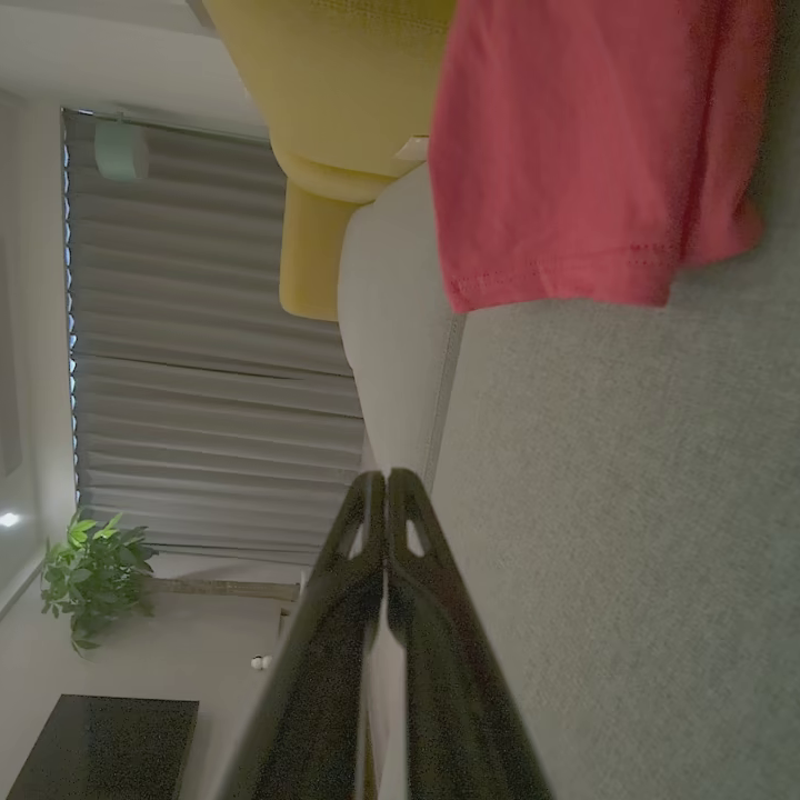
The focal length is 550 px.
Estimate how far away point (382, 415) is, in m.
0.88
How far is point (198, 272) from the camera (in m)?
3.69
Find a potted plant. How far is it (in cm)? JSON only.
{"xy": [96, 568], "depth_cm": 340.0}
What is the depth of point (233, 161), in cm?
348.7
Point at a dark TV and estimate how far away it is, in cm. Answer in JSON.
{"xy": [110, 746], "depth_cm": 262.6}
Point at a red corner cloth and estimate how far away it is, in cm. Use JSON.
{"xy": [595, 137], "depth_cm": 18.2}
